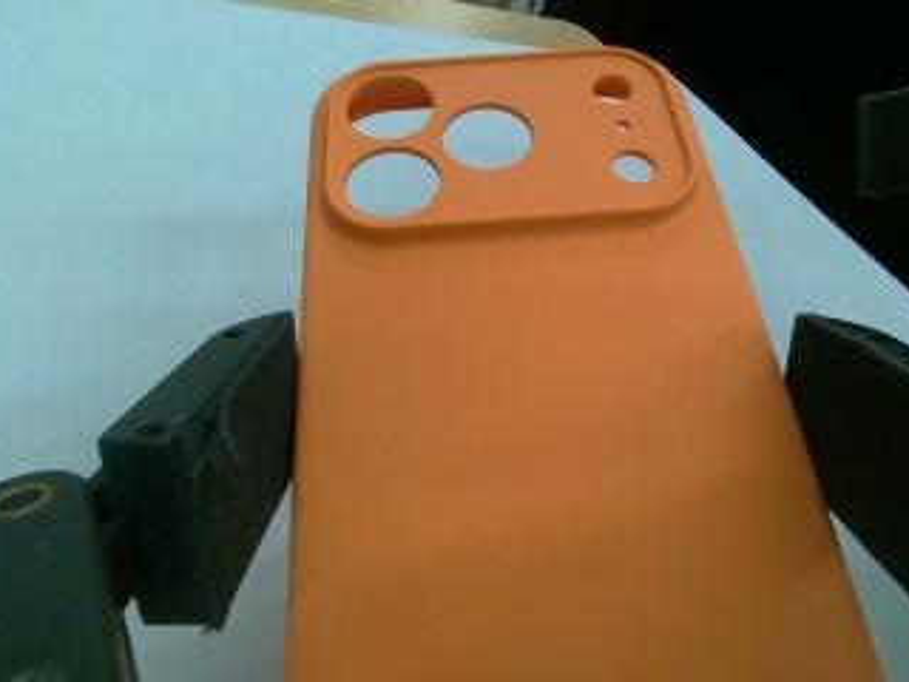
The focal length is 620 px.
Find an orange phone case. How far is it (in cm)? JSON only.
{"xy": [563, 527], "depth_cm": 7.5}
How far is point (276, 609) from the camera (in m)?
0.139
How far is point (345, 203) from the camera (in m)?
0.096
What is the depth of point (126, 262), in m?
0.185
